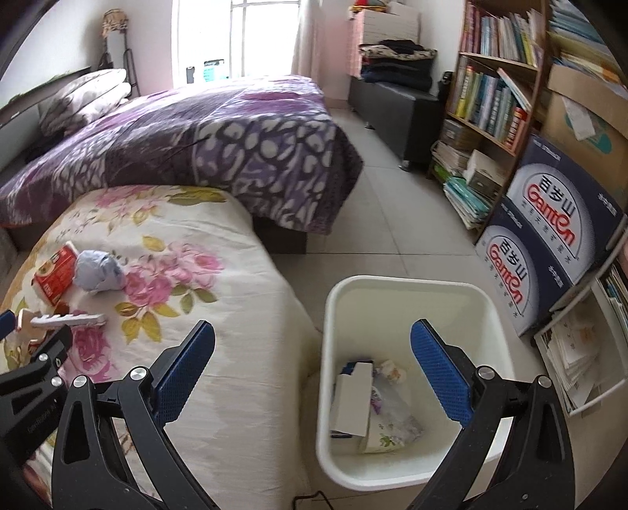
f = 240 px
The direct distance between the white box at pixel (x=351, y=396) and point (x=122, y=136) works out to 769 mm.
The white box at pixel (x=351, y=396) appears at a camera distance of 352 mm.
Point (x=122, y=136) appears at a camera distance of 409 mm.
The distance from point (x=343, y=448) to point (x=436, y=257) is 595 mm.
